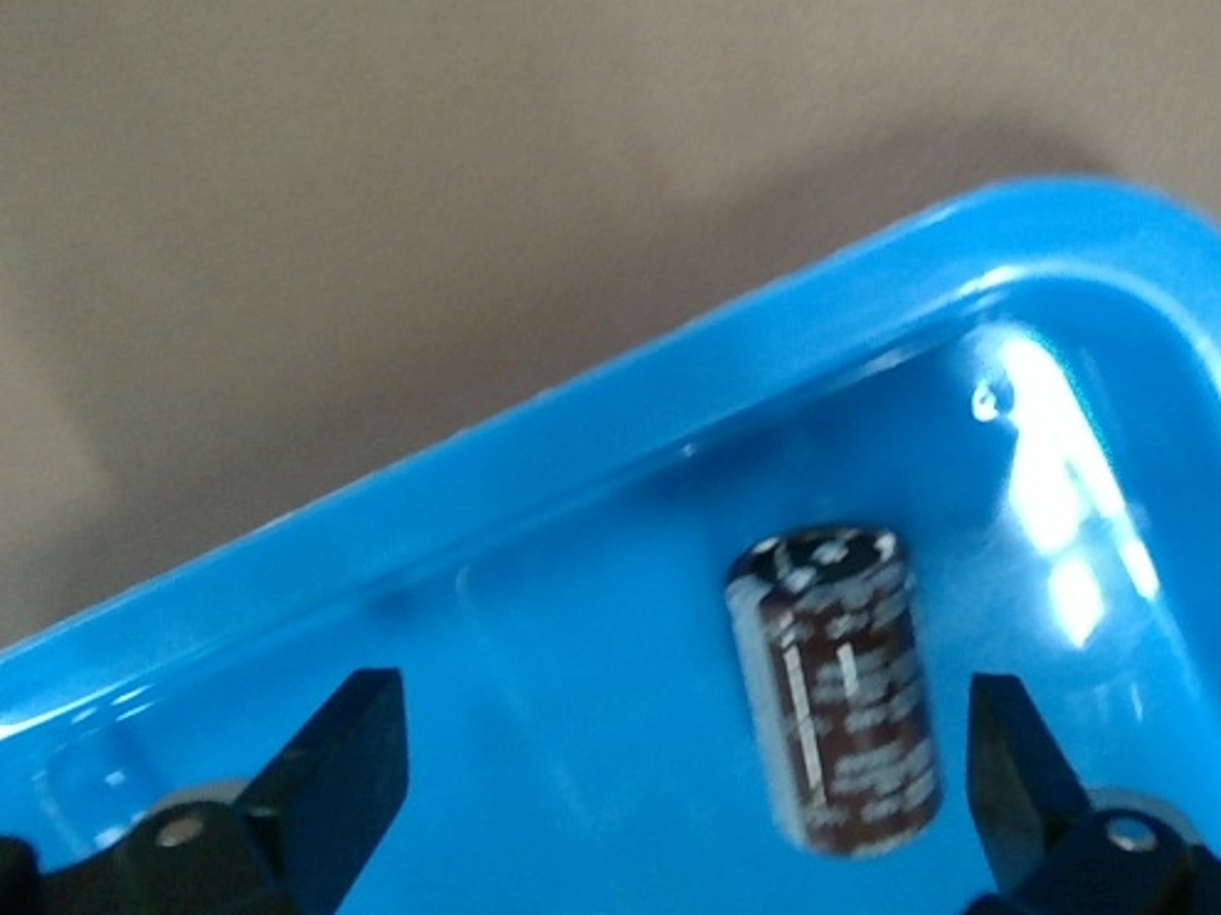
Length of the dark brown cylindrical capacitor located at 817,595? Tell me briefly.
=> Best guess, 5.2 cm.
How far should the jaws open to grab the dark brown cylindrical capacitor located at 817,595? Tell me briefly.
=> Maybe 2.7 cm.
